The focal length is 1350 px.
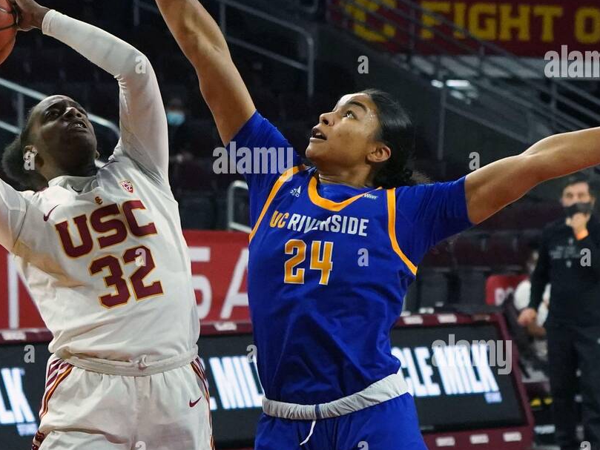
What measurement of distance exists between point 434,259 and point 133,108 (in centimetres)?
890

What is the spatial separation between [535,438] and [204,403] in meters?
5.84

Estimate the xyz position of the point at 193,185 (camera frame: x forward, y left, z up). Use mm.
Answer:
(12367, 980, 360)

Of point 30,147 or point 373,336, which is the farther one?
point 30,147

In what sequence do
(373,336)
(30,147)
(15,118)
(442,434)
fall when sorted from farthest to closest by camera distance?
(15,118)
(442,434)
(30,147)
(373,336)

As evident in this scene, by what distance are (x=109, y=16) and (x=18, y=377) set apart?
26.6 feet

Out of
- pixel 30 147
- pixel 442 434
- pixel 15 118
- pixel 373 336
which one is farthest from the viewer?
pixel 15 118

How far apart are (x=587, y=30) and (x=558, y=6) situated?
0.49m

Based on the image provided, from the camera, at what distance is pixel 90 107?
12730 millimetres

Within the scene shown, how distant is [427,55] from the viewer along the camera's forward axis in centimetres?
1627

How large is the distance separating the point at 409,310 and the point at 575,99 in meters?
7.33

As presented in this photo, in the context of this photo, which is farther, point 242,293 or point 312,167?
point 242,293

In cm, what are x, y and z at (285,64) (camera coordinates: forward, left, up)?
(1531, 17, 182)

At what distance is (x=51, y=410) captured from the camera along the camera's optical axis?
3.91 metres

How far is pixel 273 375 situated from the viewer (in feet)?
11.7

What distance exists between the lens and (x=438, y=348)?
29.5ft

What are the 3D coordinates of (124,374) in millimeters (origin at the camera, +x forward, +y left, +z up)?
(3907, 507, -432)

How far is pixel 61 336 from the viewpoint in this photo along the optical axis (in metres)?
4.01

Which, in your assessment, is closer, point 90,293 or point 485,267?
point 90,293

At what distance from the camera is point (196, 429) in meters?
3.97

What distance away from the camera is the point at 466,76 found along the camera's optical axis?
612 inches

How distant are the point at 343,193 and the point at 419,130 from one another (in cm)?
1148

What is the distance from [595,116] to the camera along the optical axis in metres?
14.4
